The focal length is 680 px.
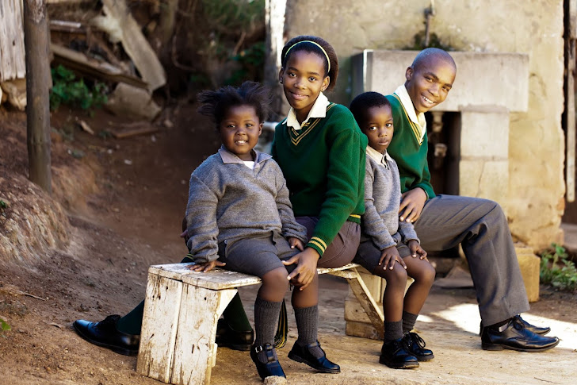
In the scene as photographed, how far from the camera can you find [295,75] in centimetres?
327

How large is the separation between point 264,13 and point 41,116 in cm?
535

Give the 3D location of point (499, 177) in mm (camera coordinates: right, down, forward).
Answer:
(1819, -130, 5867)

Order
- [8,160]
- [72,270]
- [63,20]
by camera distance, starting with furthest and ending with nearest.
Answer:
[63,20], [8,160], [72,270]

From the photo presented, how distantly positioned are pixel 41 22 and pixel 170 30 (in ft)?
16.0

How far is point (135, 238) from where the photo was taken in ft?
19.5

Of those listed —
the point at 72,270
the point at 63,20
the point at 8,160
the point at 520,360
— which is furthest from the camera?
the point at 63,20

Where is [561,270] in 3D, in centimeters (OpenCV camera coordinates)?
(233, 66, 582)

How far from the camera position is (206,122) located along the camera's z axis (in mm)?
8893

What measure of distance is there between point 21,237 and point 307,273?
6.44 ft

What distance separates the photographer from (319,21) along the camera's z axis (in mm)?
5881

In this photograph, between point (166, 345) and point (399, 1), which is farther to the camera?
point (399, 1)

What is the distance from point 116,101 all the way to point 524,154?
15.9 ft

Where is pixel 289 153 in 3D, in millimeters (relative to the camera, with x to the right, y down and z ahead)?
(6, -193, 3389)

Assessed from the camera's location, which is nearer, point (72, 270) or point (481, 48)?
point (72, 270)

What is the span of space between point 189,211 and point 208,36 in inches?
284

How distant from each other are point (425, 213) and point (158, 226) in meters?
3.42

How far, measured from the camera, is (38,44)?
4.84m

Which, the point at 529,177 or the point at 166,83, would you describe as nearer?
the point at 529,177

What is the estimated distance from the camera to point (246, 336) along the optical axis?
11.5ft

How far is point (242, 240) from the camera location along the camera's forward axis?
3.05 m

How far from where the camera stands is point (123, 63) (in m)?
8.61

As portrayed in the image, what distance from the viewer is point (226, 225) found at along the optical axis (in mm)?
3052
